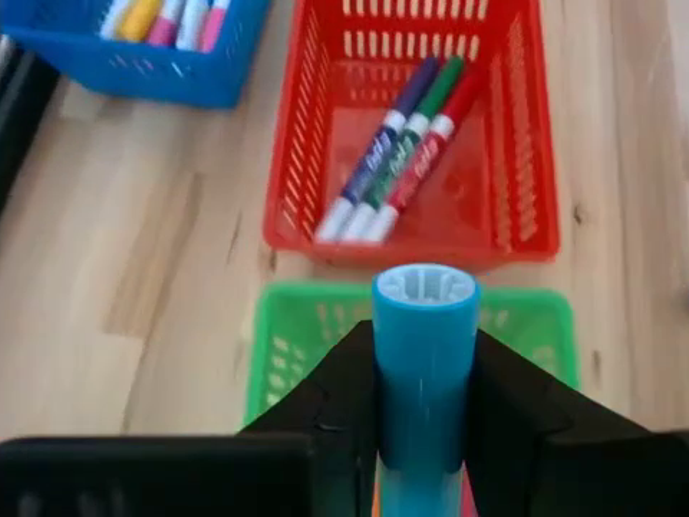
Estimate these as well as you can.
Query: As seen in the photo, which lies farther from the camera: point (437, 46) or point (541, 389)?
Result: Point (437, 46), it's more distant.
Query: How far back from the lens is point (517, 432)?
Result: I'd say 6.3cm.
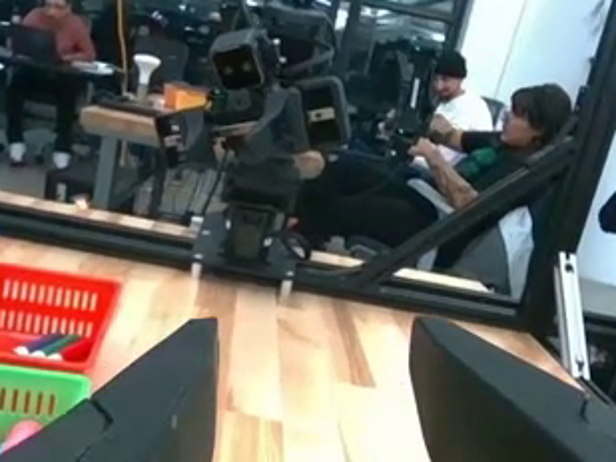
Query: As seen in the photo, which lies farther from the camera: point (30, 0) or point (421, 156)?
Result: Point (30, 0), it's more distant.
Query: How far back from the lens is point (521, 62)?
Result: I'd say 404.2cm.
